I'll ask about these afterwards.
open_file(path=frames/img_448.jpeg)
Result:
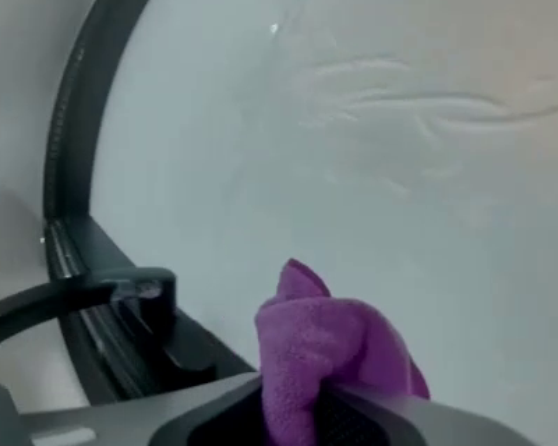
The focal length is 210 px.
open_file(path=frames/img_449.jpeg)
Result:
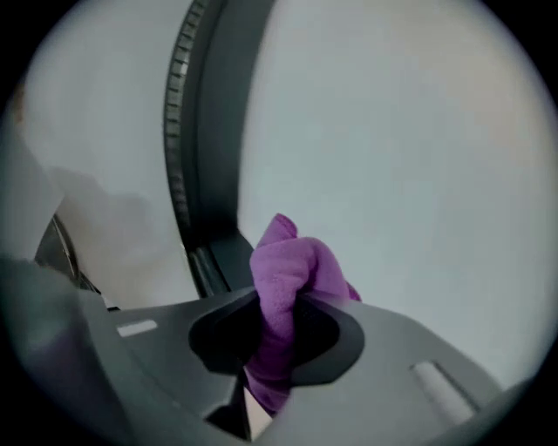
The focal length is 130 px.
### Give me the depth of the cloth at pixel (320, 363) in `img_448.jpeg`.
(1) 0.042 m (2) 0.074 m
(2)

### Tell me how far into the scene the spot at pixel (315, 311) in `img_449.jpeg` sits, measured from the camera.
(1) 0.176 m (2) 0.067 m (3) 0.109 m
(2)

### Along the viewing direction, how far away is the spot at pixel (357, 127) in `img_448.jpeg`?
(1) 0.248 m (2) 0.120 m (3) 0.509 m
(2)

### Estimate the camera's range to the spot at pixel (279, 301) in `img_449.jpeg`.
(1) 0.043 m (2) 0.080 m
(2)

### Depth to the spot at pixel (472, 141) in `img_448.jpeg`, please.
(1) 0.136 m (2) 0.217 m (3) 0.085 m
(3)

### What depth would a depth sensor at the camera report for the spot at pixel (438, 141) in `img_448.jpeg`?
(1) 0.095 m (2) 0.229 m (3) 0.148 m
(1)

